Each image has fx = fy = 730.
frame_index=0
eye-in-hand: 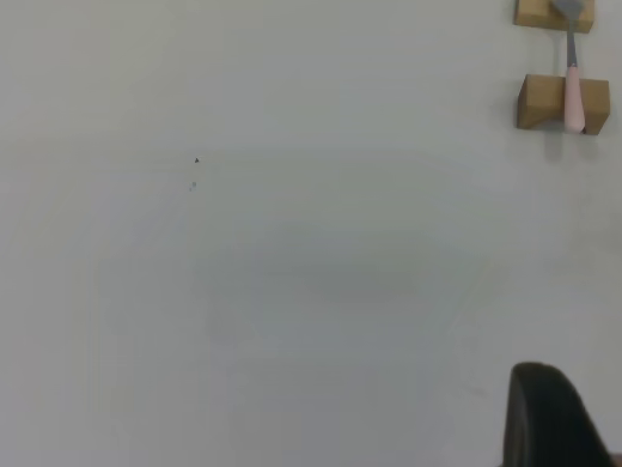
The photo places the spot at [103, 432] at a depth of 46.0 cm.
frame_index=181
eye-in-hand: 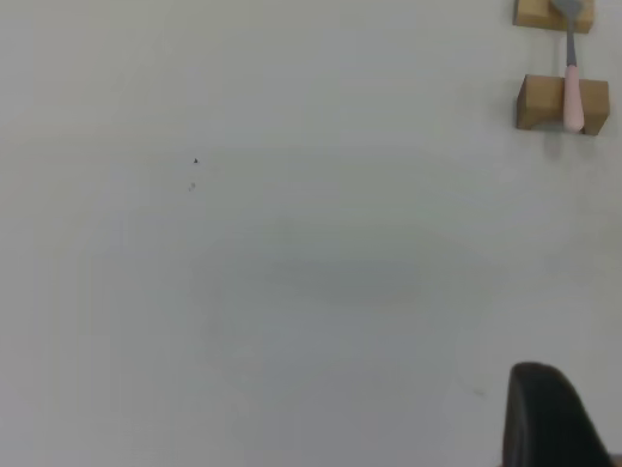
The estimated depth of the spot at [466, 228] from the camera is 51.9 cm.
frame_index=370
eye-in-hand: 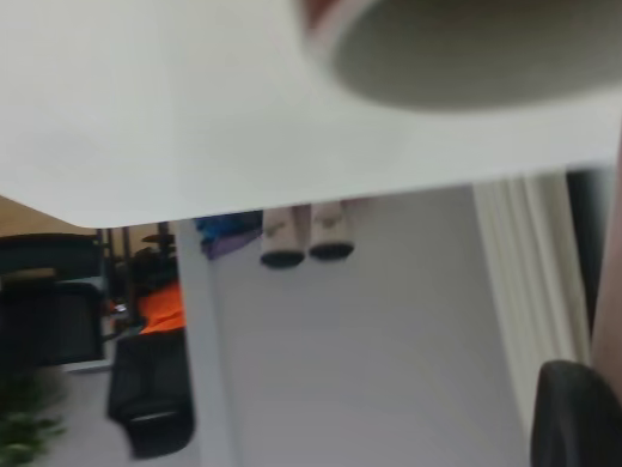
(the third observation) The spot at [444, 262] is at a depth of 159.0 cm.
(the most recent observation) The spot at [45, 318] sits 280.9 cm from the camera.
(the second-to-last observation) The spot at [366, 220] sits 52.4 cm from the camera.
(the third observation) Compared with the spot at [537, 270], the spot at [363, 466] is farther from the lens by 45.0 cm.
